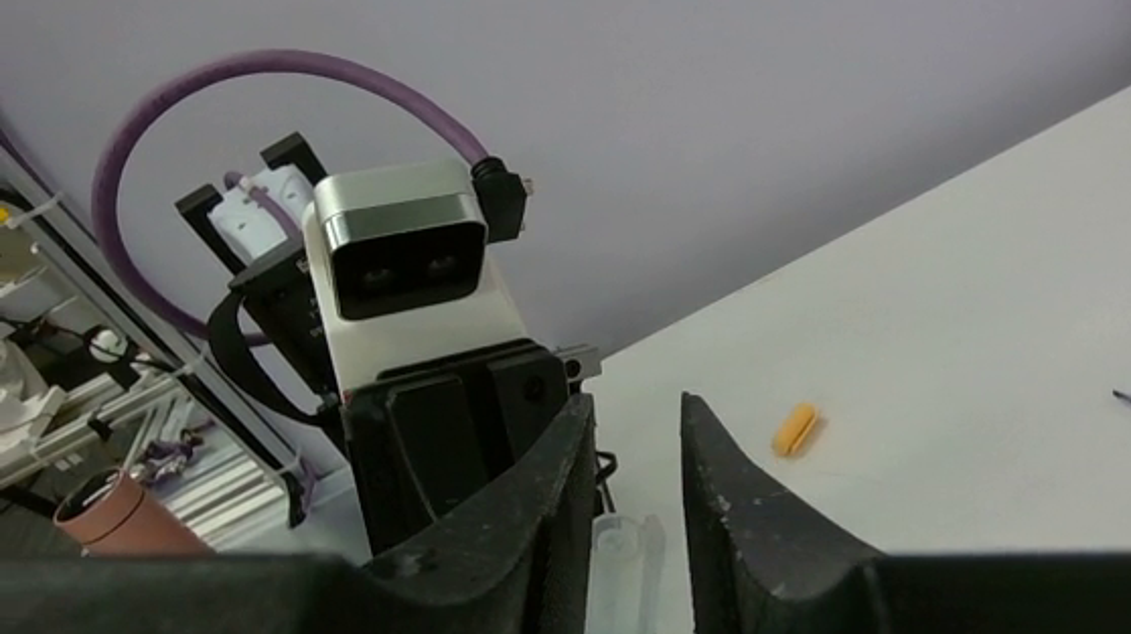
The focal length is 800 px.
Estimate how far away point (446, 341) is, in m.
0.238
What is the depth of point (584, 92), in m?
0.709
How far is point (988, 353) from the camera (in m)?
0.589
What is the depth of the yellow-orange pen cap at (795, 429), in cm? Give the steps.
Physical size ≈ 4.4 cm
Opposite edges: (778, 455), (811, 406)
Size in pixels = √((811 - 778)² + (455 - 406)²) = 59 px
Distance = focal length · physical size / size in pixels = 800 · 4.4 / 59 = 59.7 cm
